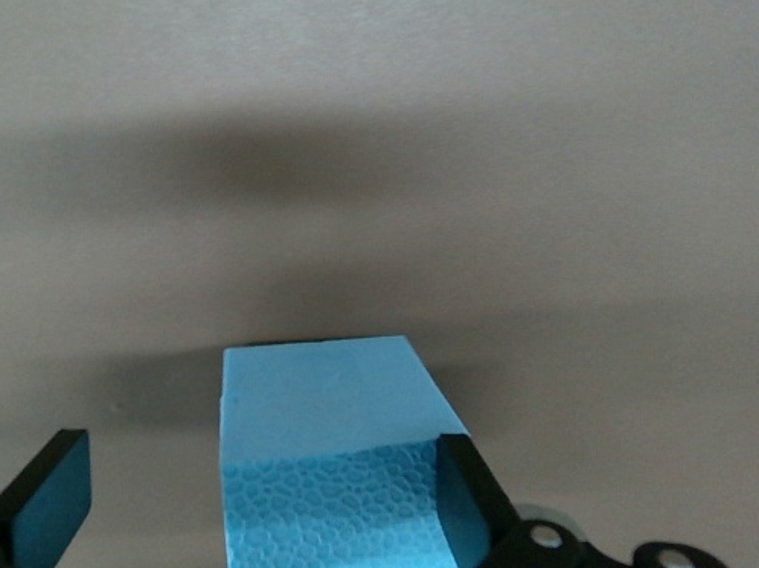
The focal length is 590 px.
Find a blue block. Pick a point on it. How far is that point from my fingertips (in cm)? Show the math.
Where the fingertips would meet: pixel (264, 444), depth: about 16.4 cm
Blue block: pixel (333, 427), depth: about 15.0 cm
Ahead = object depth - fingertip depth = 15.0 - 16.4 = -1.4 cm
Right of the fingertips: about 1.8 cm
Down from the fingertips: about -1.0 cm
Straight-line distance = sqrt(ahead^2 + right^2 + down^2) = sqrt((-1.4)^2 + 1.8^2 + (-1.0)^2) = 2.5 cm
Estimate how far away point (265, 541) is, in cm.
13.4
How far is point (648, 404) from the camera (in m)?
0.204
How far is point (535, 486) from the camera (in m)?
0.213
